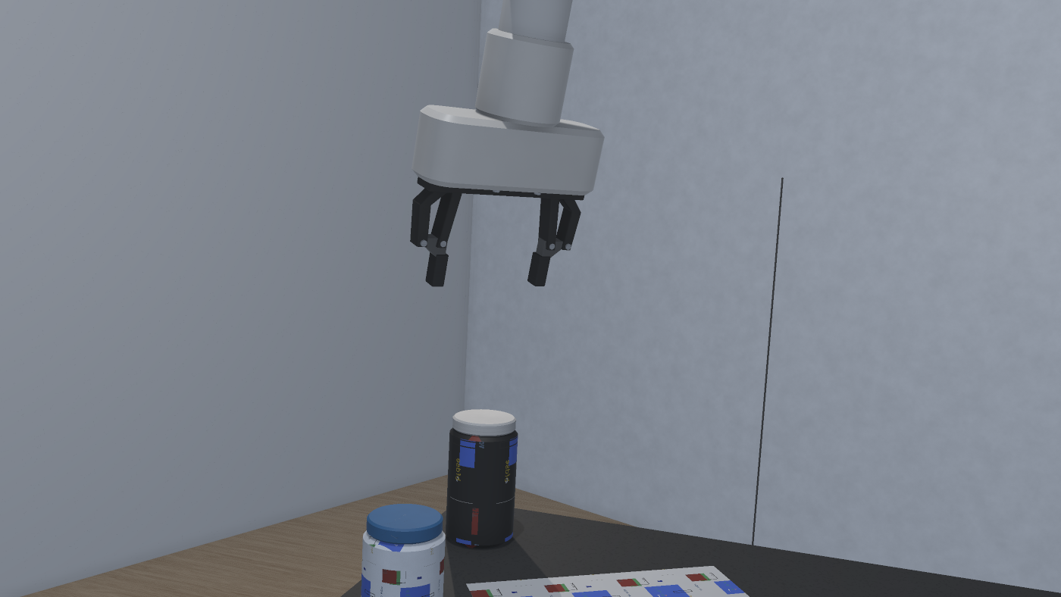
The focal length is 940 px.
From the camera, how far is the jar at x=403, y=552 in m? Number only.
=> 0.86
Out of the point at x=551, y=173 and the point at x=380, y=543, which one is the farther away?
=> point at x=380, y=543
How far is the jar at x=403, y=552 from the point at x=533, y=86 in m? Number only.
=> 0.46
How far from the camera would you say the point at x=586, y=300 is in m? Number only.
=> 3.92
distance camera the point at x=851, y=279
I need it in m. Number only.
=> 3.19
camera to the point at x=1035, y=232 longer than camera to the point at x=533, y=86? Return a boolean.
=> true
Tell me how far into the scene the point at x=64, y=240 sits, measured from the camera. I need it in m. Number only.
=> 2.91
